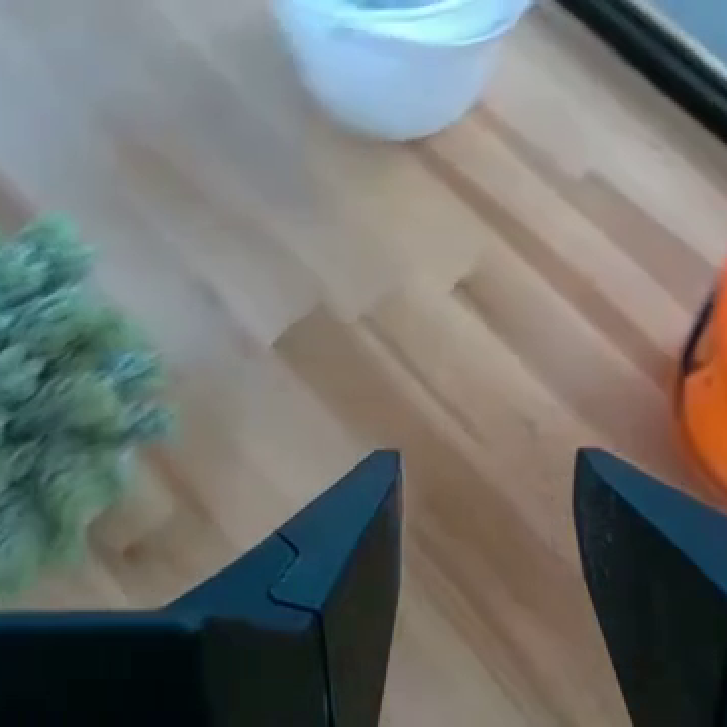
Is the gripper to the left or right of the white bucket at 392,61 in the image? right
Hey, if I nudge the gripper 30 cm forward, are the fingertips going to end up past the white bucket at 392,61? True or false? true
